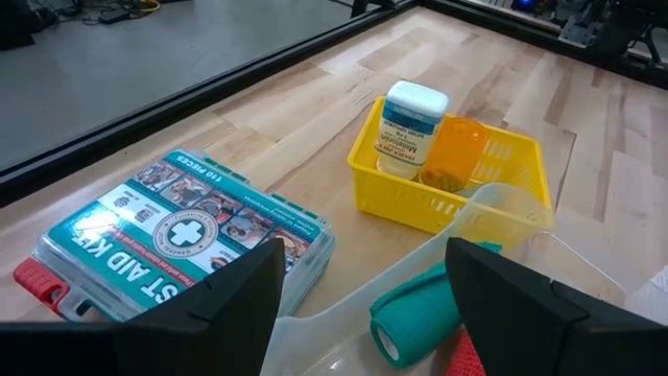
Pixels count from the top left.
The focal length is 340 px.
(1) In the camera on the hand, the white bottle near (415, 104) is how much up or down from the gripper center line?
[A] 3 cm up [B] 3 cm down
Solution: A
(2) In the camera on the hand, the teal roll near (415, 319) is how much up or down from the gripper center line?
[A] 8 cm up [B] 8 cm down
Solution: B
(3) How far must the arm move sideways so the gripper is aligned with the small yellow basket near (392, 197)?
[A] 3 cm to the left [B] 3 cm to the right
Solution: B
(4) Horizontal alignment with the teal roll near (415, 319) requires moving which way, left or right?
[A] right [B] left
Solution: A
(5) What's the lateral misalignment of the white bottle near (415, 104) relative to the jaws?
[A] 5 cm to the left [B] 5 cm to the right
Solution: B
